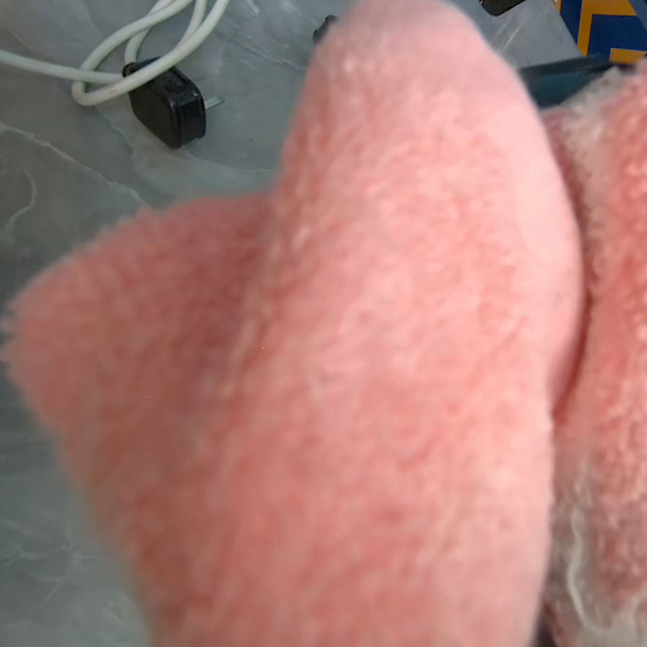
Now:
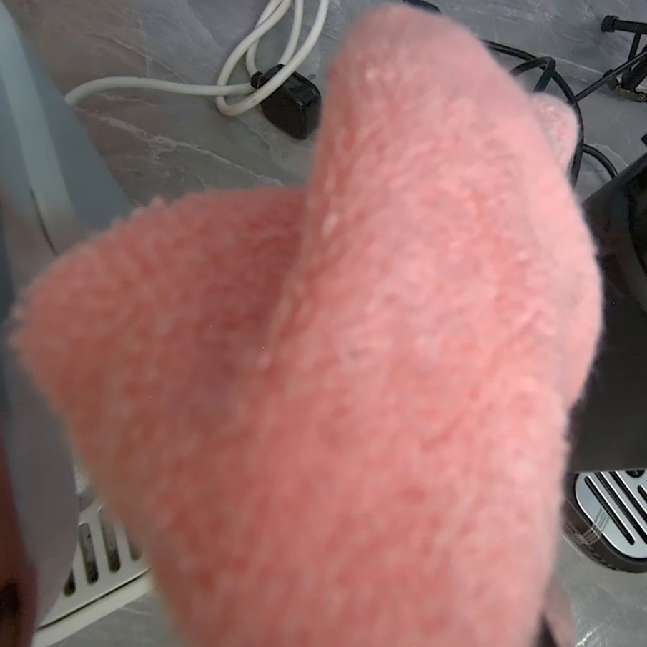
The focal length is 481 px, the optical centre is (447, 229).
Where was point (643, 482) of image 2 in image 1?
hidden
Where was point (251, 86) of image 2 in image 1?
[120, 76]
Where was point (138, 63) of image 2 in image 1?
out of view
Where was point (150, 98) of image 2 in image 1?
out of view
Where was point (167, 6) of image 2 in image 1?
out of view
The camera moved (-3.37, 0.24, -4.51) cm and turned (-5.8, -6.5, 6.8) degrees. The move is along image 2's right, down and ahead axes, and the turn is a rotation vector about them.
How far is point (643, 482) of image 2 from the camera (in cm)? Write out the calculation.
Match in image 1: hidden, so can't triangulate
Estimated depth: about 32.1 cm
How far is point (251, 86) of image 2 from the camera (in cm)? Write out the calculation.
Match in image 1: (120, 76)
Lens distortion: small, but non-square pixels can throw off triangulation
Estimated depth: about 35.9 cm
